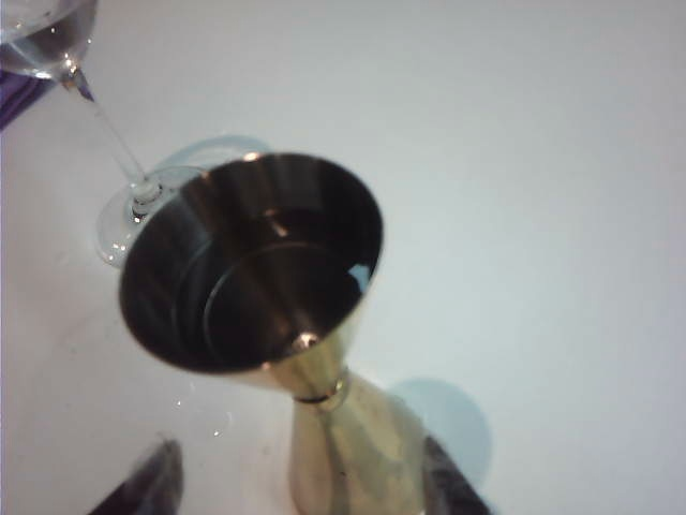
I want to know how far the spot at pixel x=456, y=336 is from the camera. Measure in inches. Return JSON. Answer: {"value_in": 8.0}
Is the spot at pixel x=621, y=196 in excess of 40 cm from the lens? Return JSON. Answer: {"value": false}
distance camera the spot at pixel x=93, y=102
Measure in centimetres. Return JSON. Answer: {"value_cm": 21.7}
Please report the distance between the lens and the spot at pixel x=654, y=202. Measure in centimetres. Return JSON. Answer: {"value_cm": 23.1}
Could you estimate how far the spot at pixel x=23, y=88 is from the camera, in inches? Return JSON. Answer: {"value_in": 14.6}
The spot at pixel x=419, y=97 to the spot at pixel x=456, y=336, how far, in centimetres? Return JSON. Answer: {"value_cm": 17.0}
